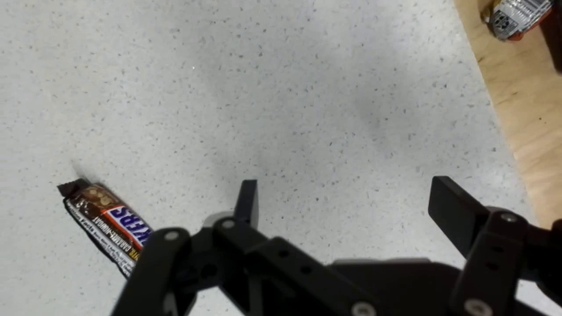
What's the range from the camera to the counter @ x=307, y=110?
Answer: 8.8 in
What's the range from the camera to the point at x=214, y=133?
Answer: 9.7 in
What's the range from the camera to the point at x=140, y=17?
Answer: 9.4 in
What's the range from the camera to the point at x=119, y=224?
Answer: 10.5 in
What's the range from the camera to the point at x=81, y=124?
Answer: 10.8 in
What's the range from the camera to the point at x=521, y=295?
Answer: 8.5 in
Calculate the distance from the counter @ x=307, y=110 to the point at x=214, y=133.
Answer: 2.9 in
